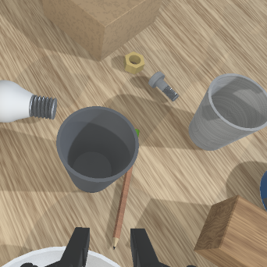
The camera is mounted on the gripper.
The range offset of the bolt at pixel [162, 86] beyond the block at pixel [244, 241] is 10.8 cm.
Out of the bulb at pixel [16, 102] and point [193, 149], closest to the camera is the bulb at pixel [16, 102].
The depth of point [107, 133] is 26.6 cm.
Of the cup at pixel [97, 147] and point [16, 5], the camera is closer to the cup at pixel [97, 147].
